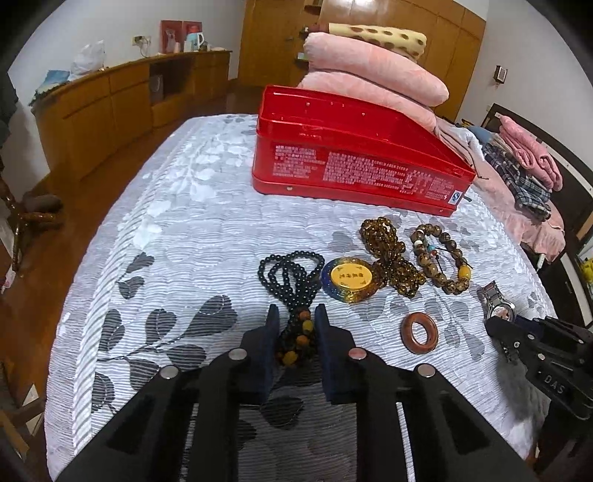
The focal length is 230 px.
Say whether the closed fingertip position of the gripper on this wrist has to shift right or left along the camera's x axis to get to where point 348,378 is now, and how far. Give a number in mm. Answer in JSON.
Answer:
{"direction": "right", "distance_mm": 18}

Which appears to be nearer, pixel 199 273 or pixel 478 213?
pixel 199 273

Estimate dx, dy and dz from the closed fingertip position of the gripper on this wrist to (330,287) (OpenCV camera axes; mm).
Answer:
(22, -13, 10)

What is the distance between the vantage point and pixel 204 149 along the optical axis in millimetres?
245

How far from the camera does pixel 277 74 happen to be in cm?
284.7

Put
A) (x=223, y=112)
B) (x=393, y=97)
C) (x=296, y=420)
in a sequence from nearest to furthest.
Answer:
(x=296, y=420) → (x=393, y=97) → (x=223, y=112)

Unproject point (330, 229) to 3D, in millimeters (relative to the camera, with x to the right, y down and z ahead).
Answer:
(27, -19, 185)

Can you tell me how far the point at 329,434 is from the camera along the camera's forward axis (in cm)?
8.6

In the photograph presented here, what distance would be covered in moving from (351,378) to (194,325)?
8.9 cm

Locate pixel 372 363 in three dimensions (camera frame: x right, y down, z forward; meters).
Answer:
(0.027, 0.039, 0.071)

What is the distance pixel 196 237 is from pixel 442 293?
200mm

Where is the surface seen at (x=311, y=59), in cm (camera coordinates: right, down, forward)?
(6.3, -83.0, 71.2)

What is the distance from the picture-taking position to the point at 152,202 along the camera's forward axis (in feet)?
0.565

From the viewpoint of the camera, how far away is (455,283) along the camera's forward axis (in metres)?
0.159

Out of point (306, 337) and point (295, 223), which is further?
point (295, 223)

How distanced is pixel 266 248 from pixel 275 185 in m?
0.066

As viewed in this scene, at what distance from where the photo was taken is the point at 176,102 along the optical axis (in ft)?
4.615

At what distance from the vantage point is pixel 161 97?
1.274 m

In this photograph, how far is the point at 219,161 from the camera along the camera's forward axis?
0.230 metres

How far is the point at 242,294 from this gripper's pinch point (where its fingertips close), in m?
0.034

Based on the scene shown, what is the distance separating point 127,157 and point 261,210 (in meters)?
1.486

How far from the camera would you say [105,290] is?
0.111 m

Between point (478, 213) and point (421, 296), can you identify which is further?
point (478, 213)

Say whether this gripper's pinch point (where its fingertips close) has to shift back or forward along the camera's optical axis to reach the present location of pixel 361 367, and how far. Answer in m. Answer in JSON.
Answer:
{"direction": "back", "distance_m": 0.061}

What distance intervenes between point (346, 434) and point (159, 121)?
6.637 feet

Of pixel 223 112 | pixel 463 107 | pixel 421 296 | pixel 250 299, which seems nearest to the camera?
pixel 250 299

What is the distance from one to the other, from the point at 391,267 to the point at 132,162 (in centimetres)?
149.5
